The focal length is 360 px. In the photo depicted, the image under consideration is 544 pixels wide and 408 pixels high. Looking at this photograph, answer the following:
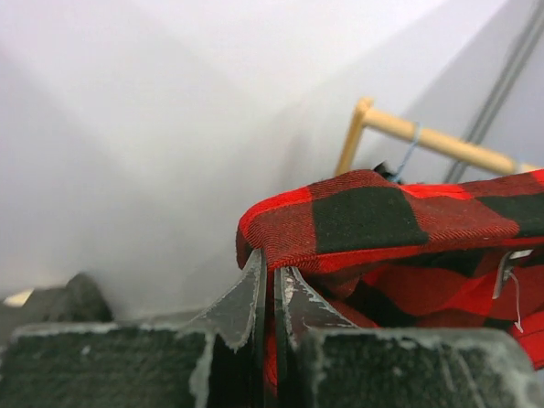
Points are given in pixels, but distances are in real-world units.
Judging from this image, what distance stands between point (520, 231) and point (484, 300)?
0.231 feet

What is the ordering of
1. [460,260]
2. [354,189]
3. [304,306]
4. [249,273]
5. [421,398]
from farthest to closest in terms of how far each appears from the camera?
[460,260], [354,189], [249,273], [304,306], [421,398]

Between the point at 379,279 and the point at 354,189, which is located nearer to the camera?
the point at 354,189

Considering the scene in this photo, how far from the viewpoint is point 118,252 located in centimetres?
72.1

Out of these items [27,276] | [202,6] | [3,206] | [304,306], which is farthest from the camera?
[27,276]

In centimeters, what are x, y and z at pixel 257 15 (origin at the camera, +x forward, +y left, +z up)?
(55.7, 2.3, 29.4)

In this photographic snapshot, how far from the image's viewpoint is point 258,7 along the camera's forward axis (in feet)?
1.812

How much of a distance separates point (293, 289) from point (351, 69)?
631mm

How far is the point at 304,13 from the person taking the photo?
576mm

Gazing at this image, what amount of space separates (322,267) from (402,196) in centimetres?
4.9

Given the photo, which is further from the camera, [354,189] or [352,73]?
[352,73]

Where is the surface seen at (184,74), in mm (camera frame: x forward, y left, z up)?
(574, 140, 207)

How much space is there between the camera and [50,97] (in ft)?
1.764

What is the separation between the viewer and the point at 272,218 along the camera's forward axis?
0.474 ft

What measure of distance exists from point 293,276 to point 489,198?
4.70 inches

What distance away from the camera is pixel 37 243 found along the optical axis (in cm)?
65.9

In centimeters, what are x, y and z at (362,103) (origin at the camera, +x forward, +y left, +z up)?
(54.8, -13.9, 15.4)

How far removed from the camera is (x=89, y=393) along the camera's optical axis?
0.101 ft

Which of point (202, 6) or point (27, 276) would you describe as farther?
point (27, 276)

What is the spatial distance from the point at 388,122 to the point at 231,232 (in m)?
0.401

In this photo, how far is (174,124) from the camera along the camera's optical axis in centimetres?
61.4

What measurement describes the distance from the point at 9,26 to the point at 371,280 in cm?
56.4

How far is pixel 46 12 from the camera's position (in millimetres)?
481
